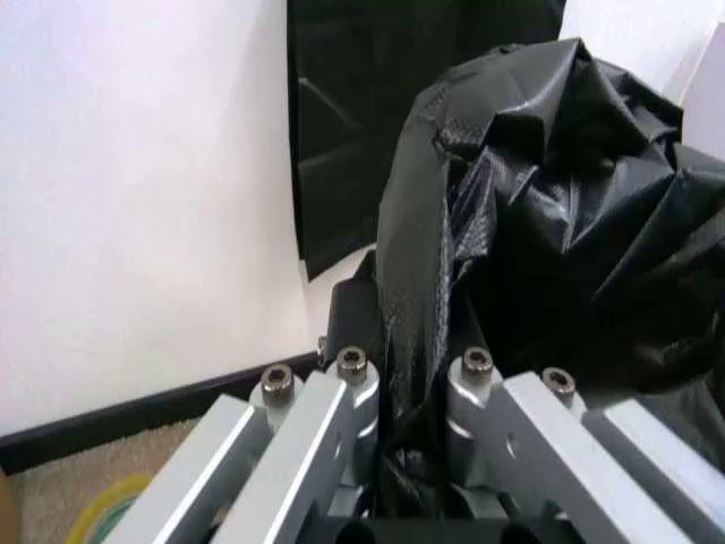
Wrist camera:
Distance (the point at x=438, y=306, the garbage bag @ x=544, y=226): 5 cm
the garbage bag @ x=544, y=226 depth value: 12 cm
farther object (the point at x=415, y=238 | the point at x=624, y=151): the point at x=624, y=151
extra camera distance the point at x=363, y=209 compared to the point at x=438, y=306: 35 cm
farther from camera (the point at x=308, y=291 vs the point at x=457, y=125): the point at x=308, y=291
distance camera to the point at x=91, y=83: 32 cm
